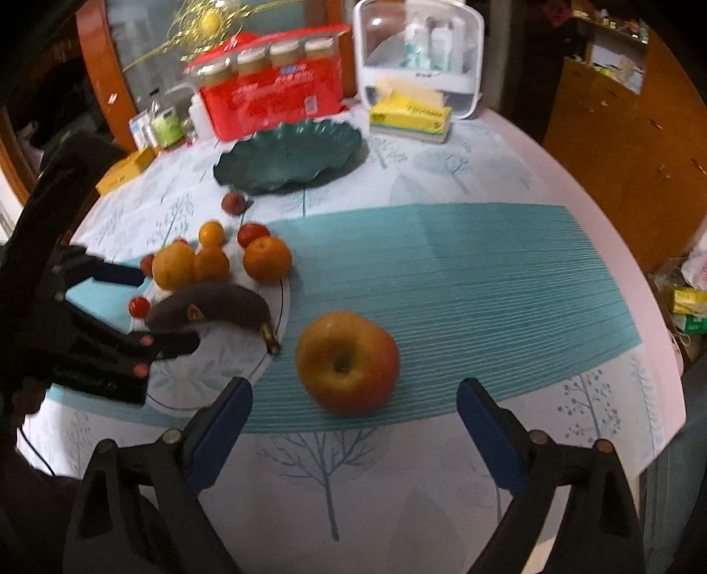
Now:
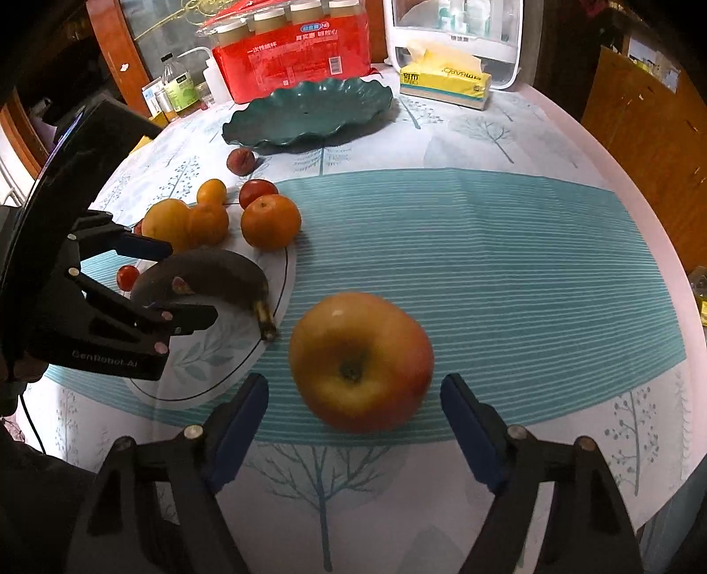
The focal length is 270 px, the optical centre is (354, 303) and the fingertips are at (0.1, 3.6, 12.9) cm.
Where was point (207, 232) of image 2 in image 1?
[212, 270]
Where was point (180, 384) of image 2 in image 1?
[200, 395]
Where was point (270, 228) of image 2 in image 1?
[268, 265]
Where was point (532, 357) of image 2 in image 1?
[486, 352]
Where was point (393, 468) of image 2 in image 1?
[380, 444]
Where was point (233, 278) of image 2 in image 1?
[239, 306]
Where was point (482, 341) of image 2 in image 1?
[442, 343]
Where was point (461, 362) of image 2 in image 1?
[424, 359]
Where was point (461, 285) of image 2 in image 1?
[424, 302]
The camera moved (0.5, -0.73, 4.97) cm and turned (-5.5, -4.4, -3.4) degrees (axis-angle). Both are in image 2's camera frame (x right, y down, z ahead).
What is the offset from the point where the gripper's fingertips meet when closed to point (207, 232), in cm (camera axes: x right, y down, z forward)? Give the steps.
In image 1: (212, 270)
Lens distortion: too large to triangulate
Estimated depth: about 19.8 cm
Right of the camera: about -12.4 cm
Down from the camera: about -6.0 cm
From the fingertips = (right, down, depth) - fingertips = (-12.4, -6.0, 19.8) - (0.1, 3.6, 12.9) = (-12.5, -9.6, 6.9) cm
Between the fingers? no
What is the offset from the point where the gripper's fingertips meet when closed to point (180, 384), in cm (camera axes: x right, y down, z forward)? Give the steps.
In image 1: (200, 395)
Lens distortion: large, but it has little effect on this depth
Corrected for the turn = (200, 395) rotated by (5.5, 4.4, 3.4) degrees = (226, 356)
Disparity in x = 226 - 180 = 46 px
Pixels from centre = 226 - 354 = -128 px
Depth = (focal length * move right - pixels from centre * move ahead) / disparity = (270 * 0.5 - (-128) * 4.97) / 46 = (135 - (-636.16)) / 46 = 771.16 / 46 = 16.8 cm
Right of the camera: about -13.2 cm
Down from the camera: about 6.1 cm
From the fingertips = (right, down, depth) - fingertips = (-13.2, 6.1, 16.8) - (0.1, 3.6, 12.9) = (-13.3, 2.5, 3.9) cm
Between the fingers? no
